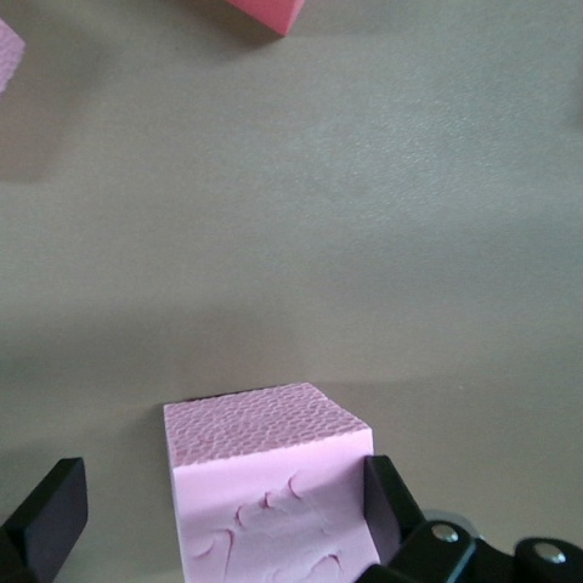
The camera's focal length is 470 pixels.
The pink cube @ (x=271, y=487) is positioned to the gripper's right.
